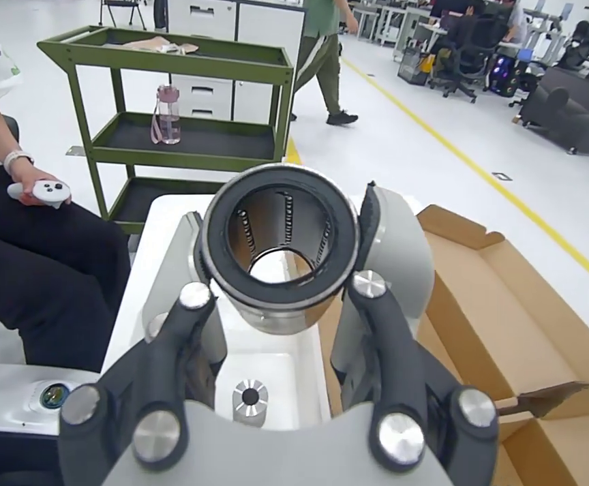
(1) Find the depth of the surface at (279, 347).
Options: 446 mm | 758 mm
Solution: 446 mm
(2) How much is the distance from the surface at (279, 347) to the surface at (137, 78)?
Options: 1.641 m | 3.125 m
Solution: 3.125 m
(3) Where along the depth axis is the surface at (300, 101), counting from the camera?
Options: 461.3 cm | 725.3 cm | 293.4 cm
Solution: 293.4 cm
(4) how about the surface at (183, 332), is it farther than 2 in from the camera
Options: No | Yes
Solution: Yes
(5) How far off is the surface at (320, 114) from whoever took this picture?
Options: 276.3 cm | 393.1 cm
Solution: 276.3 cm
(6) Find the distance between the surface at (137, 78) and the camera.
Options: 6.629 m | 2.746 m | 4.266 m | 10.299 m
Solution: 2.746 m
